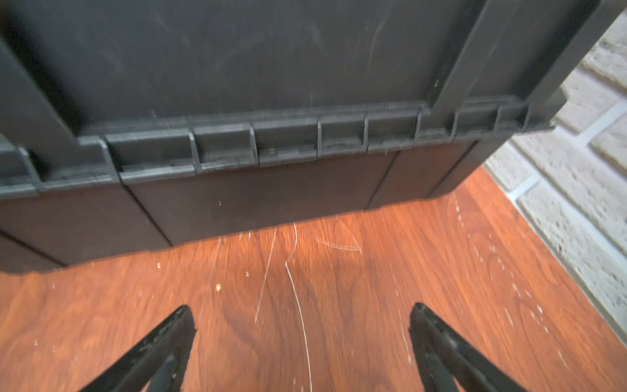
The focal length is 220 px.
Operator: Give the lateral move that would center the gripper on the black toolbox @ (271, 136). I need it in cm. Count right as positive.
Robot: -1.7
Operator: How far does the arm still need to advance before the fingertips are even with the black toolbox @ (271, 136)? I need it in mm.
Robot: 41
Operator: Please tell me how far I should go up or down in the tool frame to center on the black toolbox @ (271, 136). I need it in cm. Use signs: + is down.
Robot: -6.4
